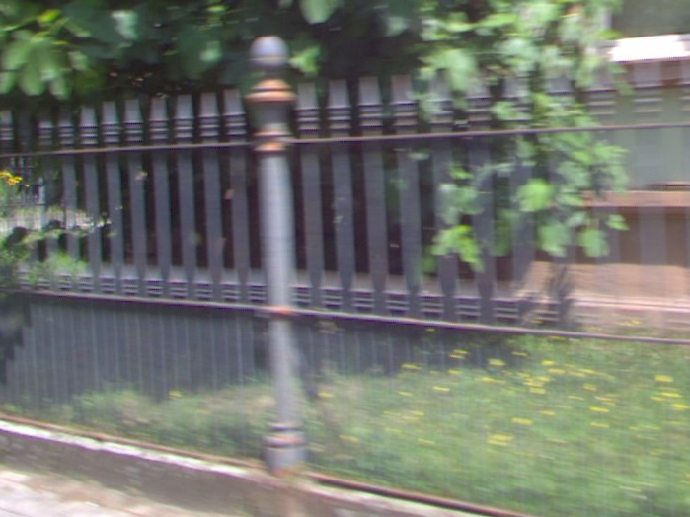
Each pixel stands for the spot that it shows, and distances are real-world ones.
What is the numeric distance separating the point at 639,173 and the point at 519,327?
125cm

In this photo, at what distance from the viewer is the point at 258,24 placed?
4442mm

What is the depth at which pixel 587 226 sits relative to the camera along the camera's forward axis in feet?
18.2

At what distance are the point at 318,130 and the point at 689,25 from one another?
3625mm

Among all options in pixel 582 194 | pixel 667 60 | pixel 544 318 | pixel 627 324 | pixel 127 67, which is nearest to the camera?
pixel 127 67

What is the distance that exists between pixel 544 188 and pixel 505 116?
0.65 meters

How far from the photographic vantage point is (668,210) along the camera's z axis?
18.8 feet

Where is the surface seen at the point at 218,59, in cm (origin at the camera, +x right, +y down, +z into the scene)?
(-54, -84, 435)

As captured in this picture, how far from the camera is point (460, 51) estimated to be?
15.1 feet

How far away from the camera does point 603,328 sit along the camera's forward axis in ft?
20.1

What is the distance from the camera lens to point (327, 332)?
640 cm

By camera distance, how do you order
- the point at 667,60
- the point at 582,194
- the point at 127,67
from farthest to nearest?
the point at 667,60 > the point at 582,194 > the point at 127,67

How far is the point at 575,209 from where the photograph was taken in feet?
15.8

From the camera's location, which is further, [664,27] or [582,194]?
[664,27]

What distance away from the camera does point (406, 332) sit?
6.51 metres

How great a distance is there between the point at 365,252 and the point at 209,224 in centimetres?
129

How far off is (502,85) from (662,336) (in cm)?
182

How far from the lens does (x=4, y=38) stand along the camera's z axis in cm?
403

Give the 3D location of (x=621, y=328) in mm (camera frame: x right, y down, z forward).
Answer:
(1758, 431, 6027)

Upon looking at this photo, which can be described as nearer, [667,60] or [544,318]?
[667,60]

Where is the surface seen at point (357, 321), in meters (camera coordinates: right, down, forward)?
(0.11, 0.40, 6.54)

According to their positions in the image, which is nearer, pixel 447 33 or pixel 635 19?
pixel 447 33

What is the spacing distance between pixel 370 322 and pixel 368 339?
607 millimetres
